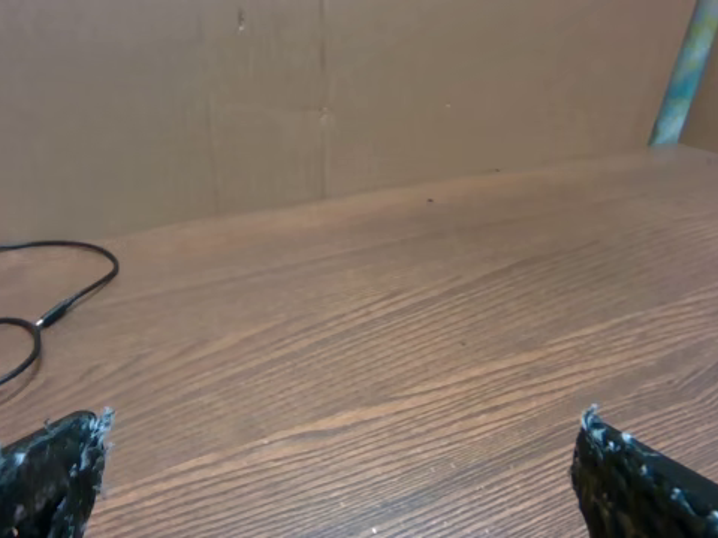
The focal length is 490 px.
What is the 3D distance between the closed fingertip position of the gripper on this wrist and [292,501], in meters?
0.203

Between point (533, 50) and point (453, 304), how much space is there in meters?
0.477

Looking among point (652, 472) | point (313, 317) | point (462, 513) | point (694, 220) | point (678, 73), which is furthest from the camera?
point (678, 73)

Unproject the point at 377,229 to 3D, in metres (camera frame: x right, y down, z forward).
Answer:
(0.022, -0.048, 0.590)

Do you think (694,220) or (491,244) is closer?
(491,244)

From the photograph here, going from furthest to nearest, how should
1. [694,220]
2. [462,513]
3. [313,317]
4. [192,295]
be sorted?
[694,220], [192,295], [313,317], [462,513]

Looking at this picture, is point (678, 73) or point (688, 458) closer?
point (688, 458)

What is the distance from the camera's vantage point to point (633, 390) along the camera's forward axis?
0.355m

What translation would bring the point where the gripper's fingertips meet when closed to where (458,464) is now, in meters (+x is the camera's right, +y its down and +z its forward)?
(0.064, 0.085, 0.201)

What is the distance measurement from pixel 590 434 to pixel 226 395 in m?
0.290

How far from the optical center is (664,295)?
18.55 inches

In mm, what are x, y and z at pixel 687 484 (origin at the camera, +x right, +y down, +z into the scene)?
(46, 30, 69)

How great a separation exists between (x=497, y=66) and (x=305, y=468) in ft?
2.060

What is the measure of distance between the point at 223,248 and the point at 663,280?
1.510ft

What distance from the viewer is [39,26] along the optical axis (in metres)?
0.452

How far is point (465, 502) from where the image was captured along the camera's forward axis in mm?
273

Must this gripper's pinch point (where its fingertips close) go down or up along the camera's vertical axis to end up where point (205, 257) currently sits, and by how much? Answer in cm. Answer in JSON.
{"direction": "up", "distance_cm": 4.6}

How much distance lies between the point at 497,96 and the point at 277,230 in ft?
1.301

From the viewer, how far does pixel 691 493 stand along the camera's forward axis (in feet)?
0.220

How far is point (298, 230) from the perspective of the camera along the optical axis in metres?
0.582

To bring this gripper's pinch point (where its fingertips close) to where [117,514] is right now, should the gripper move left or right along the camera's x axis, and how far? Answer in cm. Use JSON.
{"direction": "left", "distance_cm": 12.9}

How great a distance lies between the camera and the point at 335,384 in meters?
0.353

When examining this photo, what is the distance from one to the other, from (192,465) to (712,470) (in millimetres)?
315

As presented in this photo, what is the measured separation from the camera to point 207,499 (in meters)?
0.270

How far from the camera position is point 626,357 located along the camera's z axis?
0.387 meters

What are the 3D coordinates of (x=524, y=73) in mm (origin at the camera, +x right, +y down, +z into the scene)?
(246, -292, 732)

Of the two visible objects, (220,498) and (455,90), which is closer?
(220,498)
